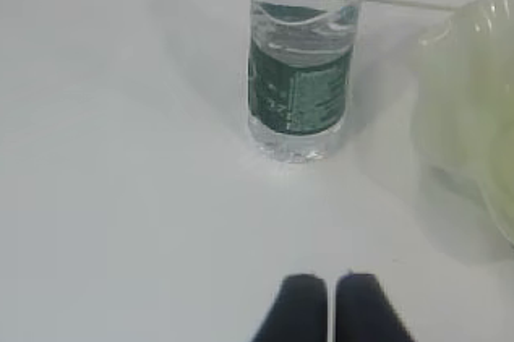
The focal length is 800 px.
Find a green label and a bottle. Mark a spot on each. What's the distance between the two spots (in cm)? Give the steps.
Green label: pixel (299, 101), depth ≈ 42.8 cm
Bottle: pixel (305, 2), depth ≈ 39.2 cm
Offset across the image ≈ 4.8 cm
Depth offset = 42.8 - 39.2 = 3.6 cm
Total distance = √(offset across the image² + depth offset²) = √(4.8² + 3.6²) = 6.0 cm
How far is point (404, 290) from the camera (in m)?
0.42
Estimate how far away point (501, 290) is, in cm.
42.2
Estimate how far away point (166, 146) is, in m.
0.47
